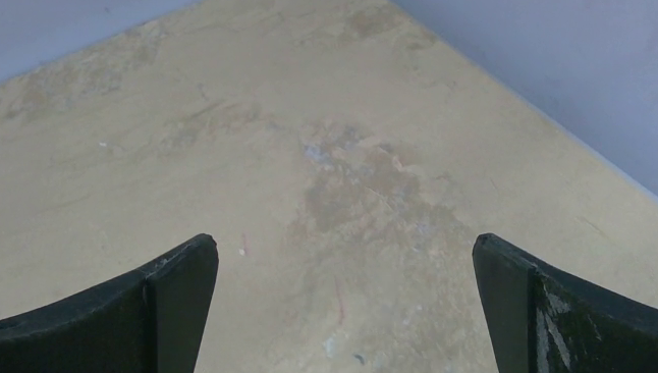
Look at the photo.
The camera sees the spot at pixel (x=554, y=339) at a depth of 9.0 centimetres.
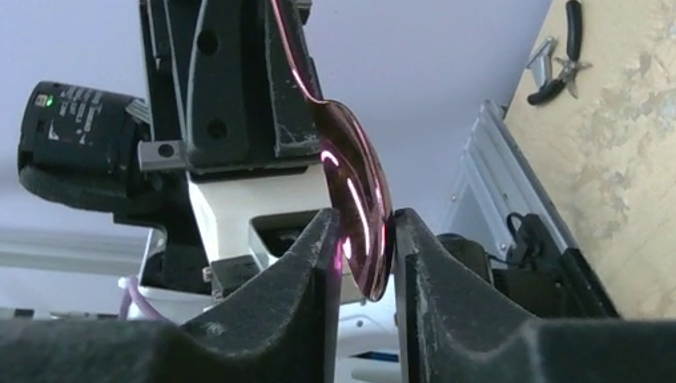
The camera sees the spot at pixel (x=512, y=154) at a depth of 64.5 centimetres.
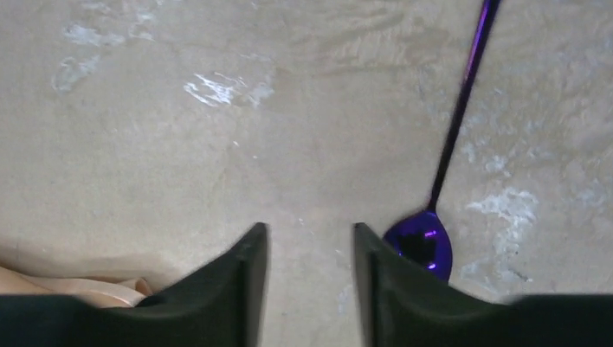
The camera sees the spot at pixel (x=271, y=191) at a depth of 20.0 centimetres.
